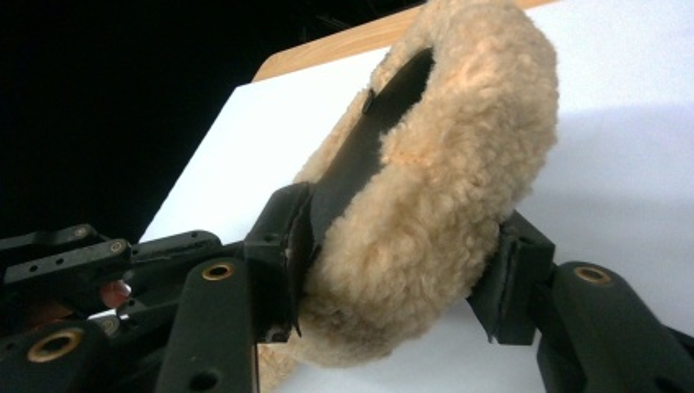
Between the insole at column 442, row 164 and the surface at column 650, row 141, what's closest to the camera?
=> The insole at column 442, row 164.
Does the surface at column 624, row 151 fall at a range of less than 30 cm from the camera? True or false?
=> true
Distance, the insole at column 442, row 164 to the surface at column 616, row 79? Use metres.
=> About 0.215 m apart.
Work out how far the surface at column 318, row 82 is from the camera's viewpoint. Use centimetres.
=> Approximately 44.2 cm.
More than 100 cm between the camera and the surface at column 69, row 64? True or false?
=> false
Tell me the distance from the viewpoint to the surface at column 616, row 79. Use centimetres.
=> It's about 21.9 cm away.
